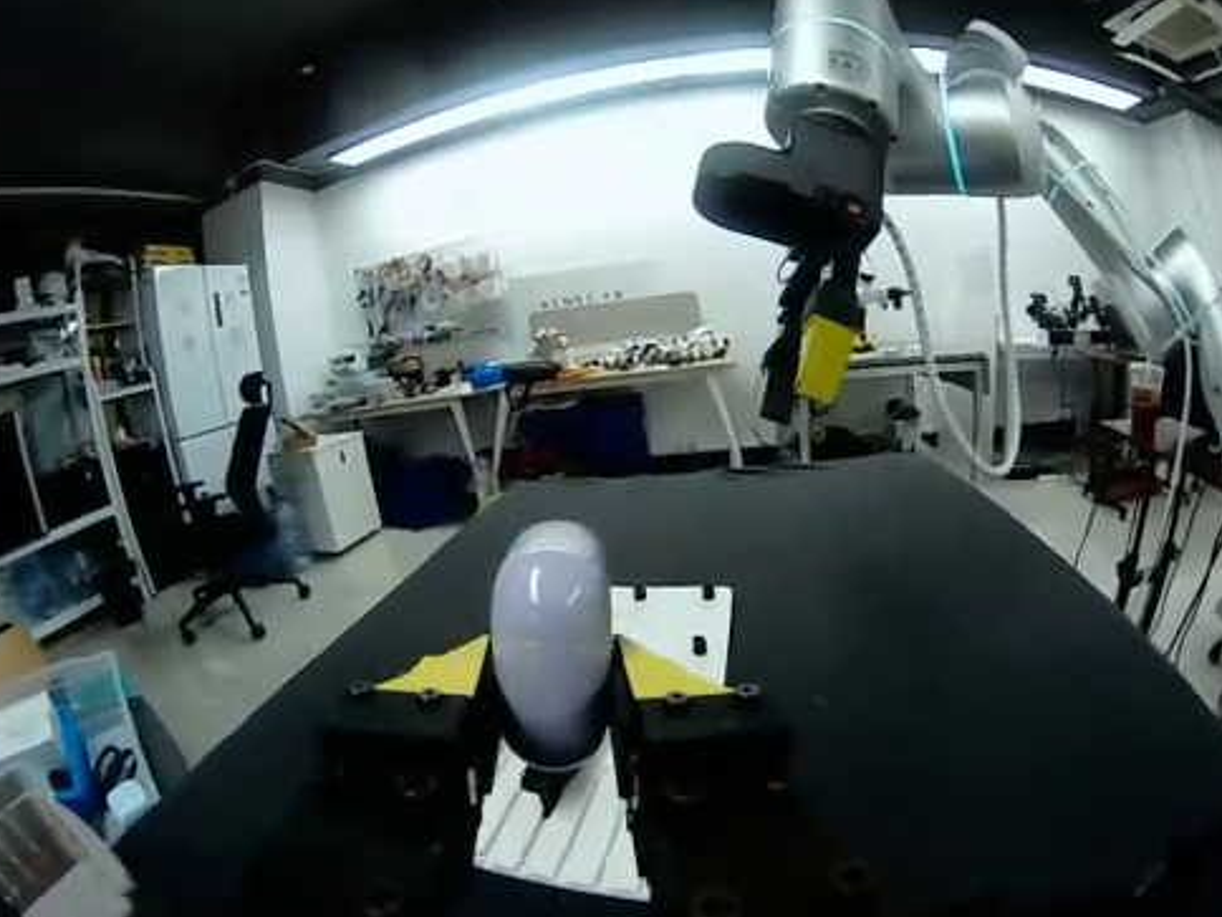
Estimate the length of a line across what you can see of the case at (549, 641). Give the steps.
Actual span ≈ 2.2 cm
Endpoints: (491, 641), (612, 641)
Apparent span = 612 - 491 = 121 px
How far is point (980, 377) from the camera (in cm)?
192.2
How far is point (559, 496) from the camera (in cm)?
79.9
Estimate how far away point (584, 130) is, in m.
3.022
